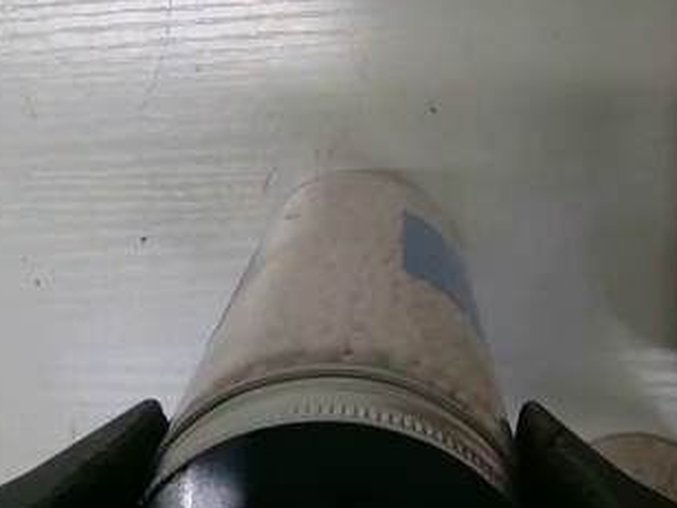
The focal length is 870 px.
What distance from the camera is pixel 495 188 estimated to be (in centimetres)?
24.4

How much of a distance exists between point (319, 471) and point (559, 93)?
16.2 centimetres

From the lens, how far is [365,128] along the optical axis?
241mm

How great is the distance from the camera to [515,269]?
0.821 ft

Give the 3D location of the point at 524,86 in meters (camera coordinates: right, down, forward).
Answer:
(0.050, -0.045, 0.236)

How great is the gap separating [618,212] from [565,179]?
18mm

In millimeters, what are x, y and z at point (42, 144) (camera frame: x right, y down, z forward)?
(-83, -31, 248)

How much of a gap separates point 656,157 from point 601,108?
0.02 meters

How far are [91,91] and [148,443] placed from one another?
0.451ft

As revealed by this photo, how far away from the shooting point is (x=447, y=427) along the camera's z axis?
0.11 meters

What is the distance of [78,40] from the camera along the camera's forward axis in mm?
239

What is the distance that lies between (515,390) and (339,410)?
0.543 feet

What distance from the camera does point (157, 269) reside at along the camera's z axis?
25.6 cm

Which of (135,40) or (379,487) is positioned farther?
(135,40)

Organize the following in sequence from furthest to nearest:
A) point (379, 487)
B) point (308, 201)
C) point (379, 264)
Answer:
point (308, 201) → point (379, 264) → point (379, 487)

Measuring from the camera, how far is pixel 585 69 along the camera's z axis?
233 millimetres

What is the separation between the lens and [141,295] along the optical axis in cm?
25.9

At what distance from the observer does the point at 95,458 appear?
11.5cm

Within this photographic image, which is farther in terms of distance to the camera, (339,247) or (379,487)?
(339,247)

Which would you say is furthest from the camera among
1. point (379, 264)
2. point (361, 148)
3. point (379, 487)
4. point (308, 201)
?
point (361, 148)

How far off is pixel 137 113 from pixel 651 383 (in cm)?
17.1

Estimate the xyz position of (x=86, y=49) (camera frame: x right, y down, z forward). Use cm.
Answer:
(-6.8, -5.5, 24.0)

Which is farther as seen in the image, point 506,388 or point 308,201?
point 506,388
